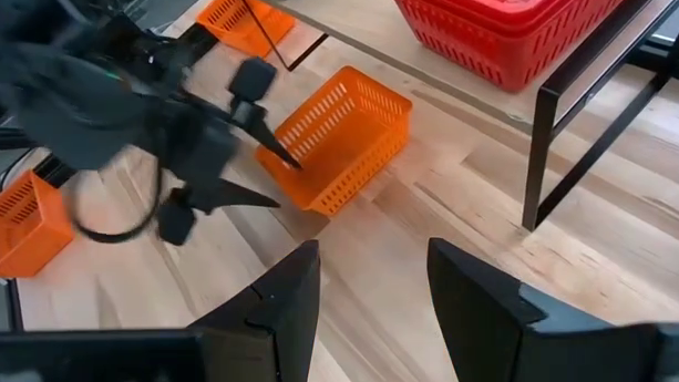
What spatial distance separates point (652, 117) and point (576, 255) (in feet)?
0.511

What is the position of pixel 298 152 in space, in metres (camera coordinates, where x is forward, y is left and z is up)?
(0.447, 0.050, 0.048)

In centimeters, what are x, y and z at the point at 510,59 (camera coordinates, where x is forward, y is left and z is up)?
(18.8, -9.0, 6.9)

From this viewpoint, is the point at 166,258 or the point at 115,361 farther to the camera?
the point at 166,258

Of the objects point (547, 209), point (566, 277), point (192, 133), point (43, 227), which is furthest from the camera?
point (43, 227)

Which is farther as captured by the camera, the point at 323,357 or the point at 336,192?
the point at 336,192

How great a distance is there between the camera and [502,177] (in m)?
0.357

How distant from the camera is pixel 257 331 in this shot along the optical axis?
5.6 cm

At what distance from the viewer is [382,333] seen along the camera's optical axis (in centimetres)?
32.9

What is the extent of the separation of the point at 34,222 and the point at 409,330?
25.88 inches

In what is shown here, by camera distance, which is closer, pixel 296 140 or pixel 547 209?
pixel 547 209

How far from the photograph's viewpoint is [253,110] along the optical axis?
0.962ft

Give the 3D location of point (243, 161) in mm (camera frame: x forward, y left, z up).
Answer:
(506, 135, 42)

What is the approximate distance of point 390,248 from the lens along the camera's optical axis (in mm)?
366

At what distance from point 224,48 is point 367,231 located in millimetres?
486

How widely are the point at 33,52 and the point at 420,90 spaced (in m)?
0.371

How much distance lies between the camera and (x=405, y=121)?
15.36 inches

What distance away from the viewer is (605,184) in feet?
1.049

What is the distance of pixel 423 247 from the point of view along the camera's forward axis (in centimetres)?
35.3

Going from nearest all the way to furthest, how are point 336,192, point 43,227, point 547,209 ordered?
point 547,209 < point 336,192 < point 43,227

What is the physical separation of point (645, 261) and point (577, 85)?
0.190 m

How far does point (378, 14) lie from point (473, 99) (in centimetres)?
12.8

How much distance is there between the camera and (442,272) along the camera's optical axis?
0.092m
